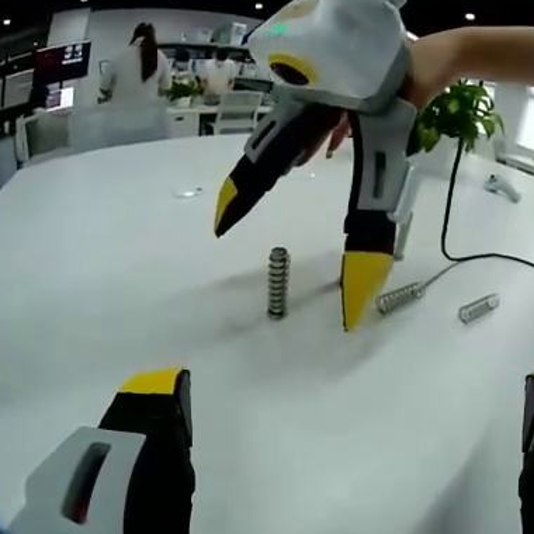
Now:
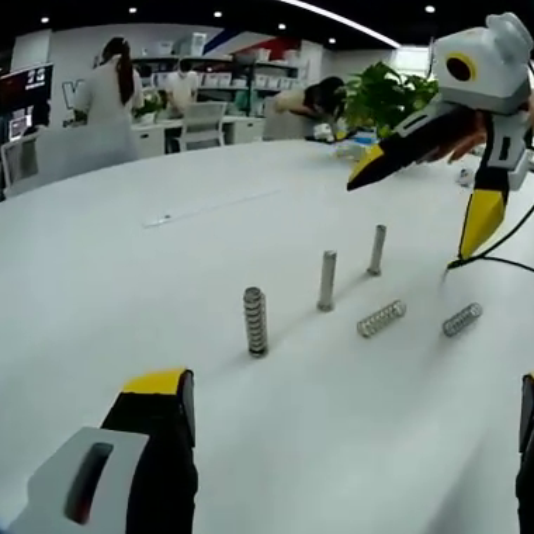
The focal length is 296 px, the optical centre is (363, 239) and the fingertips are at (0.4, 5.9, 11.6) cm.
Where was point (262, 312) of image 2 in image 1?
[285, 274]
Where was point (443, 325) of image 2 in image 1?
[459, 311]
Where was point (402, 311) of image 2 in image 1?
[420, 293]
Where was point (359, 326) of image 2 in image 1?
[377, 301]
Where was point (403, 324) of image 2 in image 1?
[420, 306]
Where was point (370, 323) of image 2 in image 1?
[388, 300]
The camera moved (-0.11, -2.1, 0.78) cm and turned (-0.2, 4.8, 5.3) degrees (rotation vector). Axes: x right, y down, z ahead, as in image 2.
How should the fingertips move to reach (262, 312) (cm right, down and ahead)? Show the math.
In image 1: (285, 274)
Lens distortion: too large to triangulate
Estimated depth ≈ 19.3 cm
Right of the camera ≈ -7.0 cm
Down from the camera ≈ 5.1 cm
Offset = (right, down, depth) - fingertips = (-7.0, 5.1, 19.3) - (0.4, 5.9, 11.6) = (-7.4, -0.8, 7.7) cm
Between the fingers? no
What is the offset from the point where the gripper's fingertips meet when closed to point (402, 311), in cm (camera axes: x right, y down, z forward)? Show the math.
In image 1: (420, 293)
Lens distortion: small
With the camera's turn undone = (420, 293) rotated by (0.2, -4.8, -5.3) degrees = (399, 287)
Disparity in y = 287 - 311 = -24 px
Pixels from centre = 287 - 239 = 48 px
Depth = (focal length * move down - pixels from centre * move ahead) / disparity = (296 * (-2.1) - 48 * 0.78) / (-24) = (-621.6 - 37.44) / (-24) = -659.04 / (-24) = 27.5 cm
Right of the camera = (x - centre x) * depth / focal length = (402 - 363) * 27.5 / 296 = 3.6 cm
Down from the camera = (y - centre y) * depth / focal length = (311 - 239) * 27.5 / 296 = 6.7 cm
Offset = (right, down, depth) - fingertips = (3.6, 6.7, 27.5) - (0.4, 5.9, 11.6) = (3.2, 0.8, 15.9) cm
Between the fingers? no
